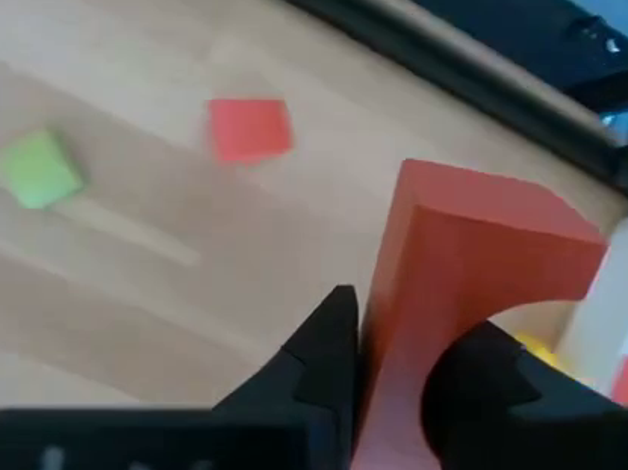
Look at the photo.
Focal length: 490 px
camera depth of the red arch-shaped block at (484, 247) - 7.0 cm
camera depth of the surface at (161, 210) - 28.1 cm
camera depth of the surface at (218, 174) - 28.5 cm
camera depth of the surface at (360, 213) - 29.9 cm
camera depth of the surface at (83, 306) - 27.8 cm
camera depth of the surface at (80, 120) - 27.1 cm
